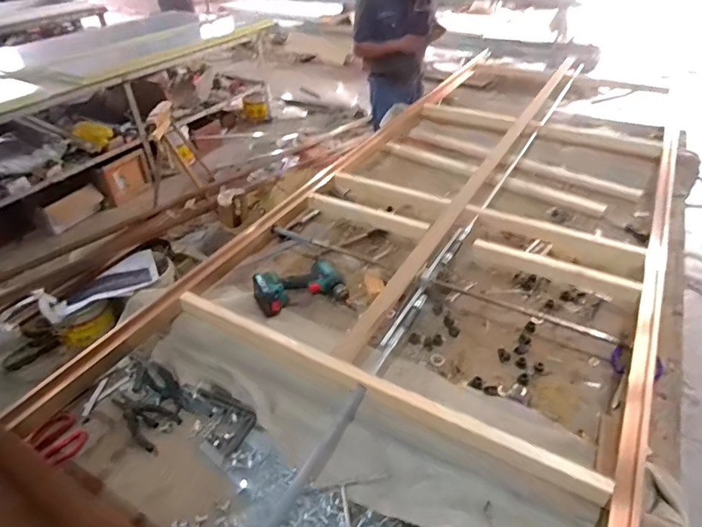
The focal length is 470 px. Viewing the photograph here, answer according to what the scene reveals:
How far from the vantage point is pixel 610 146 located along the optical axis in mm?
1928

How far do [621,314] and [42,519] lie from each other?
1343mm

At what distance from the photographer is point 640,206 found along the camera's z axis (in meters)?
1.71

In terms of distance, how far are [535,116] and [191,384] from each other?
5.809 ft

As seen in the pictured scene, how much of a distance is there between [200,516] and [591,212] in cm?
148.5

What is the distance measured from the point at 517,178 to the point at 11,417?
5.628 feet

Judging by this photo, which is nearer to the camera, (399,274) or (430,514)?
(430,514)

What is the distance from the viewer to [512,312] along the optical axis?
1.23 metres

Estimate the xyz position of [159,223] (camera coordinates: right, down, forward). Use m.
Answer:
(-1.081, -0.228, 2.634)

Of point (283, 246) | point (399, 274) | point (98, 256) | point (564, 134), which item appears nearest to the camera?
point (399, 274)

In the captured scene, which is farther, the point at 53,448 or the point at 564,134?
the point at 564,134

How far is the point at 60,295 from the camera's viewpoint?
2236mm

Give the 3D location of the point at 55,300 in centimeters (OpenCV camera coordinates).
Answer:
(-135.6, 17.1, 214.0)

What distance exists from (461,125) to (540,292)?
1148 mm

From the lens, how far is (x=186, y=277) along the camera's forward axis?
1.17 m

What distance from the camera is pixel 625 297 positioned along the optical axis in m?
1.21

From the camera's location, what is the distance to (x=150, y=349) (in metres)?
1.13

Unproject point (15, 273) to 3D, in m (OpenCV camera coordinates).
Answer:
(-1.624, 0.049, 2.257)

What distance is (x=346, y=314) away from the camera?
124.6 centimetres

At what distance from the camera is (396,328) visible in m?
1.05

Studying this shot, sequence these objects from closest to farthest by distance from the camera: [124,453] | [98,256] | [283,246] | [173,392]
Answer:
[124,453], [173,392], [283,246], [98,256]

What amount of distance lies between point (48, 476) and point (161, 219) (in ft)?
6.47

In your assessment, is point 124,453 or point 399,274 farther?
point 399,274
